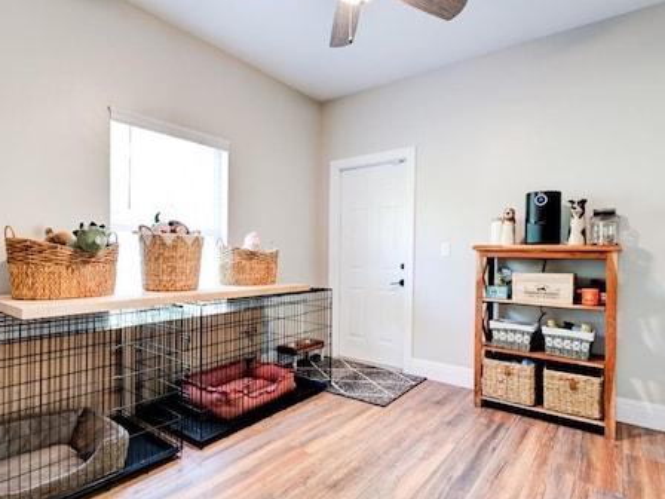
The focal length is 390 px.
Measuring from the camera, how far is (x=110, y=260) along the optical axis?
6.65 ft

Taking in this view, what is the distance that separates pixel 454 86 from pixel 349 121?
1.09 meters

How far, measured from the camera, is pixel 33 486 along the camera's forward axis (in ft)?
5.26

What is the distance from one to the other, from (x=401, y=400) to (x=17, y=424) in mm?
2327

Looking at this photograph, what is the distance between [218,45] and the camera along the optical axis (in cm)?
309

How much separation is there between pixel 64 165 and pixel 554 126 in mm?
3272

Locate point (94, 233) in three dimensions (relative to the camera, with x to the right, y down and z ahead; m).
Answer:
(-1.16, -0.07, 1.91)

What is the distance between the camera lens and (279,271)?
12.3 ft

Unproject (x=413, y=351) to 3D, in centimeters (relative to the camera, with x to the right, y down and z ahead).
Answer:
(73, 93, 352)

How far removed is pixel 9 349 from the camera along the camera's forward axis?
2014 mm

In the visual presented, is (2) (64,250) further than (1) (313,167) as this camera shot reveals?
No

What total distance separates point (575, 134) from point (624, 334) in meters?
1.41

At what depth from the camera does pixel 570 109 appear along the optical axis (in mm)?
2810

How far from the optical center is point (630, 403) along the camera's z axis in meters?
2.55

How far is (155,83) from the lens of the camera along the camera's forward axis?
8.94 ft

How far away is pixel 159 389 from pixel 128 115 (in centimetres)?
186

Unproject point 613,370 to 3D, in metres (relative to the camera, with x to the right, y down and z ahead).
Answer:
(1.69, 0.73, 2.32)

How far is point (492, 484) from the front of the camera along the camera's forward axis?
6.12ft

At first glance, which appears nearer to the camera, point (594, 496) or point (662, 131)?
point (594, 496)

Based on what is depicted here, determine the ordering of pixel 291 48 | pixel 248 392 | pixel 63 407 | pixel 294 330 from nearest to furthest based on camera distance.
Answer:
pixel 63 407
pixel 248 392
pixel 291 48
pixel 294 330

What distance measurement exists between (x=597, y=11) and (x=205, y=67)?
2758 millimetres

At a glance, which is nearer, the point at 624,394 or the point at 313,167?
the point at 624,394

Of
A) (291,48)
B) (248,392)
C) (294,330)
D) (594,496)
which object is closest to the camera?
(594,496)
